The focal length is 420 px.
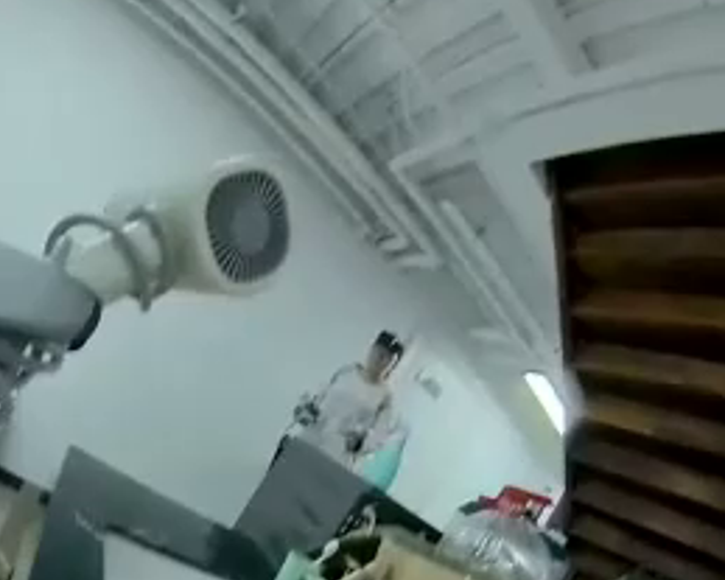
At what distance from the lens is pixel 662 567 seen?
1.58 meters

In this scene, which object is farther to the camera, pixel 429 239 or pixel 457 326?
pixel 457 326

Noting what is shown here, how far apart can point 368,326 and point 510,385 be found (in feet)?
5.13

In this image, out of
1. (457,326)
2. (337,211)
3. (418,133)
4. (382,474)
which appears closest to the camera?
(382,474)

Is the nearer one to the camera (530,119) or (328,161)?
(530,119)

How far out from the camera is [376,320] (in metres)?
2.96

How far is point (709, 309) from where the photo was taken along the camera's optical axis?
57.11 inches

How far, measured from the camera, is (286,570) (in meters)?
0.66

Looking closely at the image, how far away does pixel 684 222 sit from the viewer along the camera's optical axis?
5.062 ft

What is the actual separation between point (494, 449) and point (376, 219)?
7.286 ft

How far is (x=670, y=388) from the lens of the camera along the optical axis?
159.8 centimetres

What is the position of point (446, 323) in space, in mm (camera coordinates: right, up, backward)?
(651, -245, -3278)

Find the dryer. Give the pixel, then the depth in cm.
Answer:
(191, 239), 19.5 cm

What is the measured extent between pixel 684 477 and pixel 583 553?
3.035 ft

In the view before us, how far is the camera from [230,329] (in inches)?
97.39

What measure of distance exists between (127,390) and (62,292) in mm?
2379

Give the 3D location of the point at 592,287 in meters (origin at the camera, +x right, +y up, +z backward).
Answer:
(1.128, 0.065, -1.986)

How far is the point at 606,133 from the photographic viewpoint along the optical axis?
150.3 centimetres
